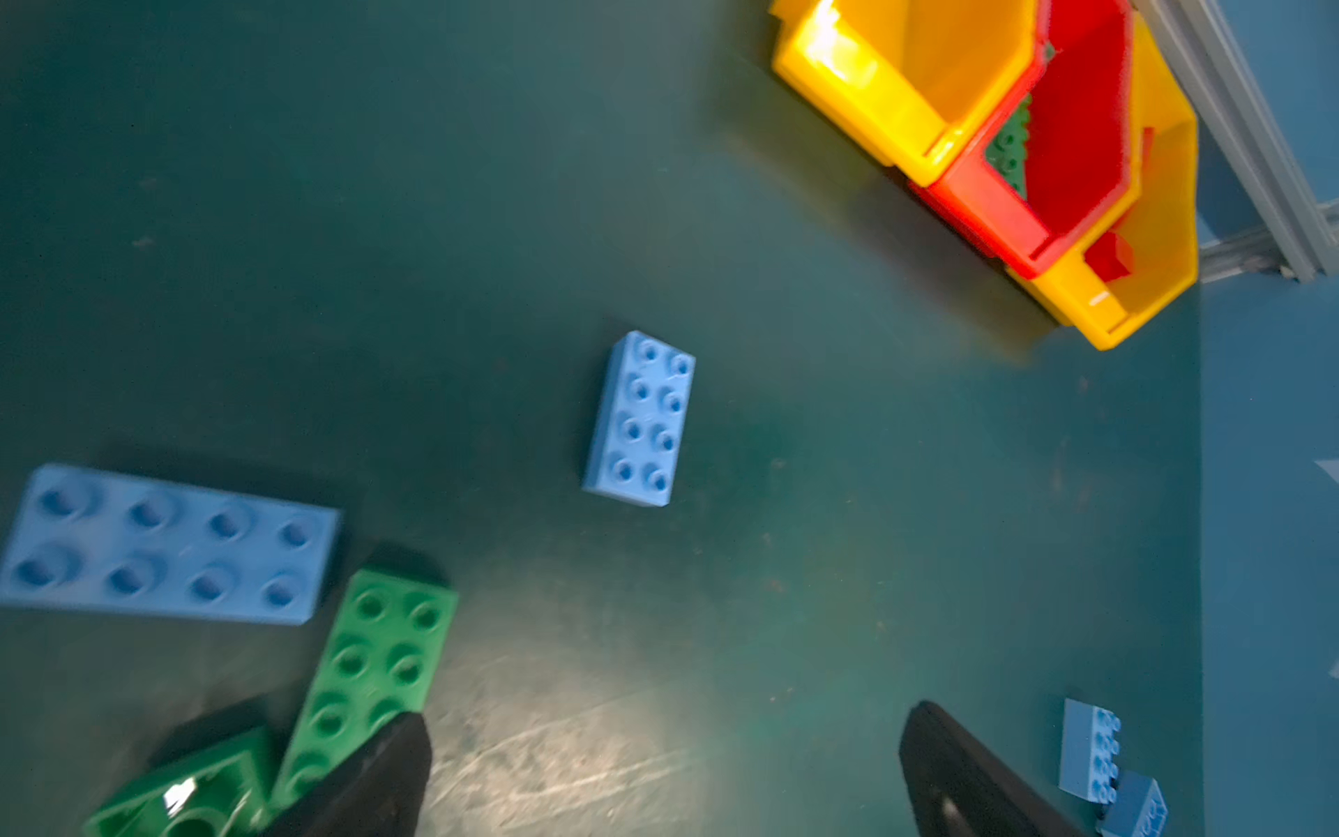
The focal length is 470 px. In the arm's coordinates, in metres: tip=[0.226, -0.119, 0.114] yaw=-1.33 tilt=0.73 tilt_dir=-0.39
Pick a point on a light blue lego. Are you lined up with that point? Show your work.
Light blue lego: at (127, 545)
Where the gripper would land if lowered straight down: (528, 619)
Error right in the image ≈ -0.110 m
Error up in the image ≈ 0.032 m
Image right, in the arm's axes = (cos(yaw), sin(yaw)) = (cos(-1.33), sin(-1.33)) = (0.238, -0.971)
Image up, in the arm's axes = (-sin(yaw), cos(yaw)) = (0.971, 0.238)
Move = error right × image right + error up × image up = -0.110 × (0.238, -0.971) + 0.032 × (0.971, 0.238) = (0.005, 0.114) m
Goal = tip + move = (0.226, -0.119) + (0.005, 0.114) = (0.231, -0.005) m
Distance to move = √(0.005² + 0.114²) = 0.114 m
Lined up (within 0.02 m)? 0.114 ≥ 0.02, so no
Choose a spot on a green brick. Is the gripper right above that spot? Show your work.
Green brick: at (388, 635)
Where the gripper would land if lowered straight down: (528, 619)
Error right in the image ≈ -0.049 m
Error up in the image ≈ 0.004 m
Image right, in the arm's axes = (cos(yaw), sin(yaw)) = (cos(-1.33), sin(-1.33)) = (0.238, -0.971)
Image up, in the arm's axes = (-sin(yaw), cos(yaw)) = (0.971, 0.238)
Move = error right × image right + error up × image up = -0.049 × (0.238, -0.971) + 0.004 × (0.971, 0.238) = (-0.008, 0.049) m
Goal = tip + move = (0.226, -0.119) + (-0.008, 0.049) = (0.218, -0.070) m
Distance to move = √((-0.008)² + 0.049²) = 0.050 m
Lined up (within 0.02 m)? 0.050 ≥ 0.02, so no
